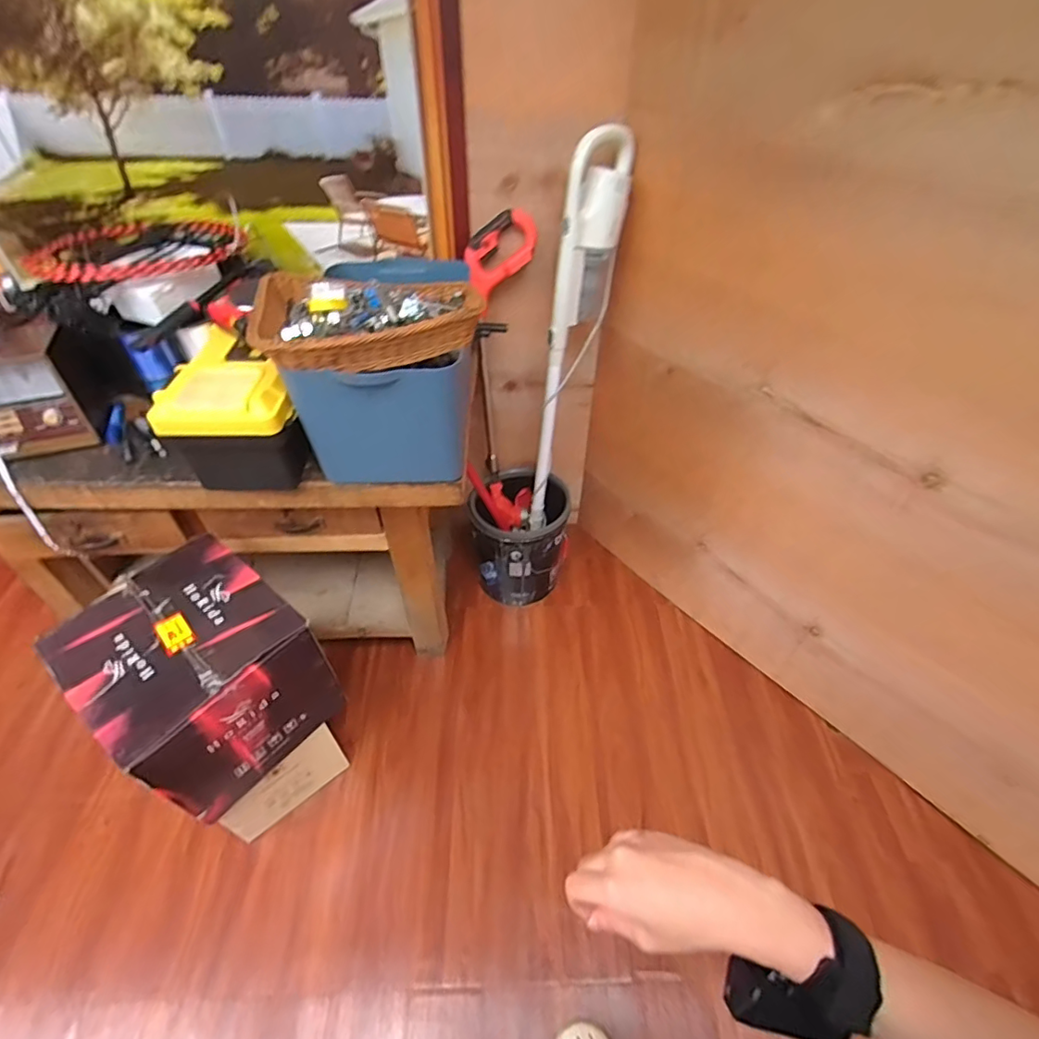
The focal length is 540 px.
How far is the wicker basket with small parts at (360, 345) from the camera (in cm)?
86.0
